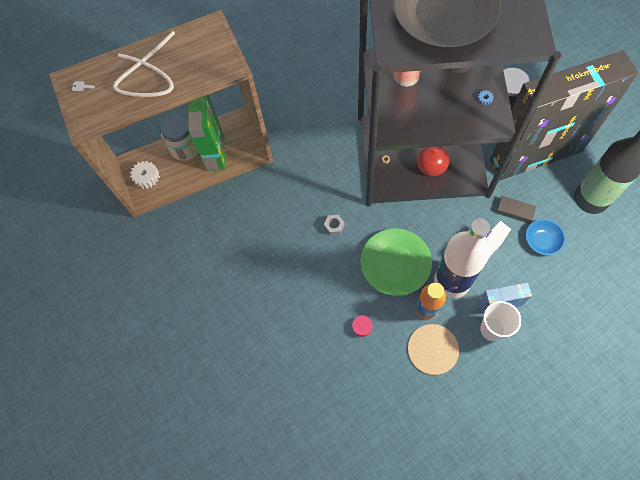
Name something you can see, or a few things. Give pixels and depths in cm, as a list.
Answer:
- gear (144, 174): 139.9 cm
- plate (396, 262): 130.3 cm

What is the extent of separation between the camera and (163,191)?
1384 mm

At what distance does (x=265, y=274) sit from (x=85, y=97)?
49.4 cm

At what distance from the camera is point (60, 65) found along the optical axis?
153.2 cm

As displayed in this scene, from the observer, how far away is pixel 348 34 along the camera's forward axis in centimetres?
152.5

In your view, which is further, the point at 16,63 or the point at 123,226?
the point at 16,63

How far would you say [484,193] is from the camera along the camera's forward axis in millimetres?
1342

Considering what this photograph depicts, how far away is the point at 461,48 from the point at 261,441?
0.797 meters

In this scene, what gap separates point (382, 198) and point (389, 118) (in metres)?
0.242

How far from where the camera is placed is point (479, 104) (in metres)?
1.148

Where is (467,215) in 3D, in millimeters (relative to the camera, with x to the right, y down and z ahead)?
(321, -53, 1338)

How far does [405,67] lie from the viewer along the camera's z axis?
90.8 centimetres

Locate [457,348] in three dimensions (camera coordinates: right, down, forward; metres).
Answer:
(0.275, 0.217, 1.233)

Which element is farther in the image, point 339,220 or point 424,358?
point 339,220

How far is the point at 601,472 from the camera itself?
1143 millimetres

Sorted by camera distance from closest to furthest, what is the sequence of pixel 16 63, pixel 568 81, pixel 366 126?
pixel 568 81, pixel 366 126, pixel 16 63

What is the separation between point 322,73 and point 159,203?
1.636 feet

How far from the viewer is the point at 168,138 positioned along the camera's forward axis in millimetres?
1320
